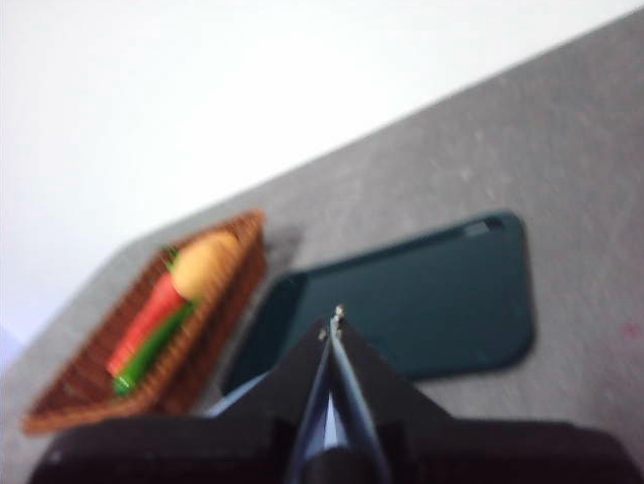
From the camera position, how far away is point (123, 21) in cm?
74.5

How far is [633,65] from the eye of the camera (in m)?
0.484

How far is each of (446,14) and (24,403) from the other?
800 millimetres

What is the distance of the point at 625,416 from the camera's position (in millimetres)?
225

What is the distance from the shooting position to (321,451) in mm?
80

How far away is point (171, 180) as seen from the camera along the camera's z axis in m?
0.923

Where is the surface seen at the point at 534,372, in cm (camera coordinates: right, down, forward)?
(12.6, 7.7, 27.0)

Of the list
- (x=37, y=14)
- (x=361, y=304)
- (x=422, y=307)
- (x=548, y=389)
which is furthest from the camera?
(x=37, y=14)

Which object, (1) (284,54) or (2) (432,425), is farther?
(1) (284,54)

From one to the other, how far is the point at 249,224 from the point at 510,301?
1.115 feet

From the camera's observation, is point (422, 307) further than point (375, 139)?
No

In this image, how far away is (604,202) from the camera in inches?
13.67

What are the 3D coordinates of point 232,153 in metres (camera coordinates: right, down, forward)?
(-0.167, -0.165, 0.853)

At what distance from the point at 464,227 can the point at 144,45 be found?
24.69 inches

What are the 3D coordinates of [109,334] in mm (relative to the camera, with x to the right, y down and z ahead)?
(-245, 106, 535)

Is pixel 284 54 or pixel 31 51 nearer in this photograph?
pixel 284 54

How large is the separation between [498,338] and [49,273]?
1.162 m

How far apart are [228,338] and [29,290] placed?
96.6cm

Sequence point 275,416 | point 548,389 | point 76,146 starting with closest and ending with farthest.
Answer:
point 275,416 < point 548,389 < point 76,146

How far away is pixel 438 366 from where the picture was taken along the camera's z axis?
1.004 ft

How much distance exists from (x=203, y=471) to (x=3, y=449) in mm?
677

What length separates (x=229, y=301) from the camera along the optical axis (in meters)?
0.479

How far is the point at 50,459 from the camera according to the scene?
53mm
